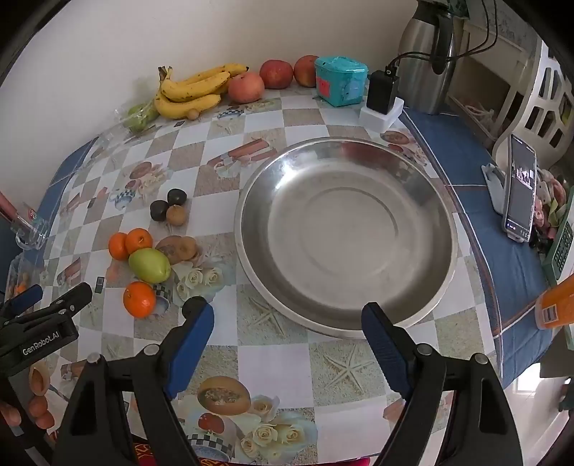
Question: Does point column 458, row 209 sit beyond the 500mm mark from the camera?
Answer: No.

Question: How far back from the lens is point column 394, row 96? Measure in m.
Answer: 0.26

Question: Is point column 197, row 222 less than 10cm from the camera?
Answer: No.

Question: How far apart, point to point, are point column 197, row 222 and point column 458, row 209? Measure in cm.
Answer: 35

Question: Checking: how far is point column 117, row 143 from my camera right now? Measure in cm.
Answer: 39

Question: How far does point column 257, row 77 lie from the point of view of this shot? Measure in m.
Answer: 0.33

